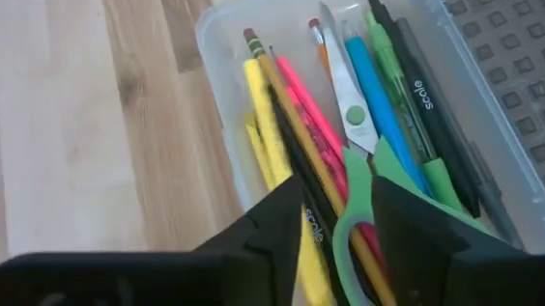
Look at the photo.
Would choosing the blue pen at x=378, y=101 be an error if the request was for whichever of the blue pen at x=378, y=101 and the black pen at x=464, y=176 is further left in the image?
No.

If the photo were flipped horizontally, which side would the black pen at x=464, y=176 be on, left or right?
Left.

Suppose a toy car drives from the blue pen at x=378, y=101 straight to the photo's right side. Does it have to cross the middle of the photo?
No.

